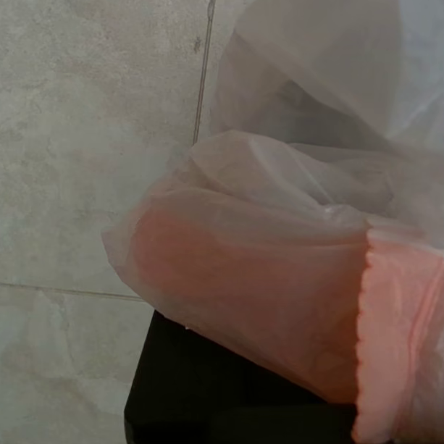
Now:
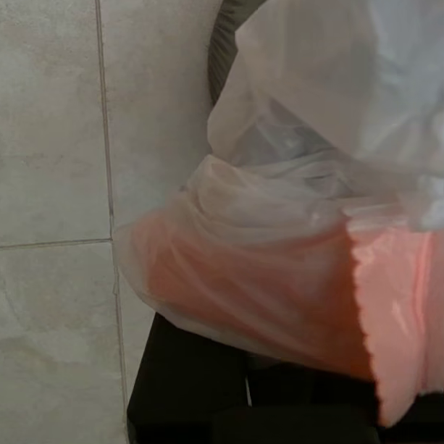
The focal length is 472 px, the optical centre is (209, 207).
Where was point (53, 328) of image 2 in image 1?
[102, 377]
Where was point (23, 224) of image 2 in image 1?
[96, 273]
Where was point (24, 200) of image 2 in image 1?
[101, 252]
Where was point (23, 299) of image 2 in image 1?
[81, 343]
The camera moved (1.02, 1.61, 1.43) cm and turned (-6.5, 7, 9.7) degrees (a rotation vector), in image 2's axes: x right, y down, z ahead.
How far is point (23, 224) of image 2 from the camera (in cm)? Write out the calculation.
In image 1: (96, 273)
Lens distortion: small
Without the rotation = (96, 273) rotated by (6.5, -7, -9.7) degrees = (44, 244)
Shift in x = 44 − 23 = 21 px
Pixels from centre = 44 − 209 = -165 px
Depth = (focal length × move right − pixels from centre × move ahead) / shift = (472 × 1.02 − (-165) × 1.43) / 21 = (481.44 − (-235.95)) / 21 = 717.39 / 21 = 34.2 cm
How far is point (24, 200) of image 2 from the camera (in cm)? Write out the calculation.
In image 1: (101, 252)
Lens distortion: small
Without the rotation = (101, 252) rotated by (6.5, -7, -9.7) degrees = (44, 222)
Shift in y = 222 − 200 = 22 px
Pixels from centre = 222 − 207 = 15 px
Depth = (focal length × move down − pixels from centre × move ahead) / shift = (472 × 1.61 − 15 × 1.43) / 22 = (759.92 − 21.45) / 22 = 738.47 / 22 = 33.6 cm
